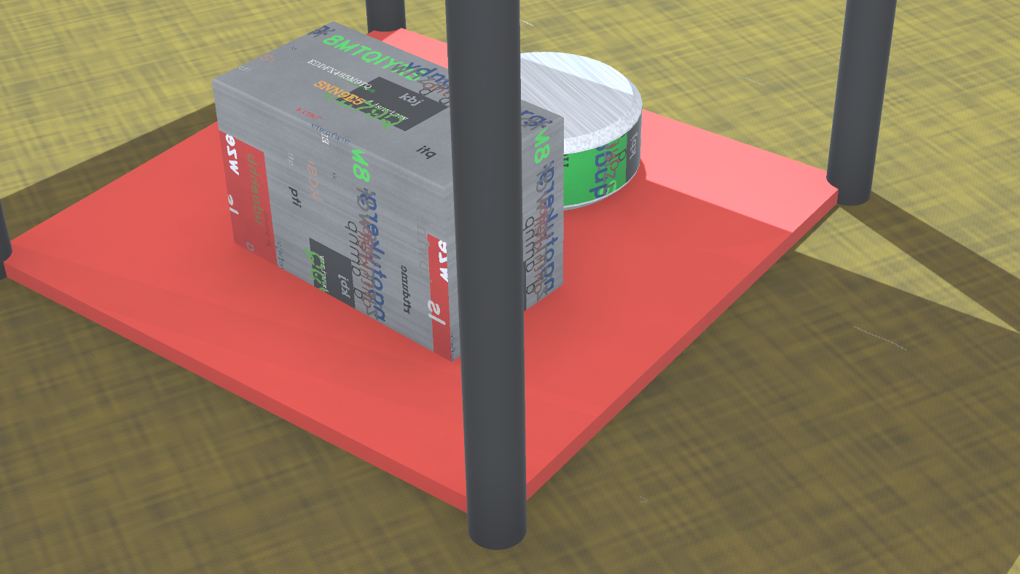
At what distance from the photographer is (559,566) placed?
20.67 inches

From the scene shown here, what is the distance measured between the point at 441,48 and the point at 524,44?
0.045 m

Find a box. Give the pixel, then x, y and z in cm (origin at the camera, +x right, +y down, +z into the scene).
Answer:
[371, 178], at (-5.0, -3.9, 58.0)

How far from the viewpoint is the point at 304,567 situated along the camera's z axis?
526 mm

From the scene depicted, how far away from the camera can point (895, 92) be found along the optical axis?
2.542 ft

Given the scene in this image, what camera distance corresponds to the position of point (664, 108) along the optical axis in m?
0.766

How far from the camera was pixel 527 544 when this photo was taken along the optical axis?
1.750 ft

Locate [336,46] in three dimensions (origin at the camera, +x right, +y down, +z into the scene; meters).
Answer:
(-0.068, -0.095, 0.640)

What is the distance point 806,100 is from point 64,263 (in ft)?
1.148

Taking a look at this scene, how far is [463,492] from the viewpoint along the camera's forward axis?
543 mm

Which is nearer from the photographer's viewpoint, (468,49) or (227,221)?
(468,49)

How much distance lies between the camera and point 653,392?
1.955ft

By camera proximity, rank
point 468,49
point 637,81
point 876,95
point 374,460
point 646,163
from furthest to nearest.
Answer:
point 637,81 → point 646,163 → point 876,95 → point 374,460 → point 468,49

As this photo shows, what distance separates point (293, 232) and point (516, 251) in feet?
0.610

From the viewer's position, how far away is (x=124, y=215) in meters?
0.684

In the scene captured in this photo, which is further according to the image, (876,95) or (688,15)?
(688,15)

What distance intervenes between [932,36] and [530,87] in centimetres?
24.3

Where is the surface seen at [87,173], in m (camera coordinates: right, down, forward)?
(-0.189, -0.051, 0.726)
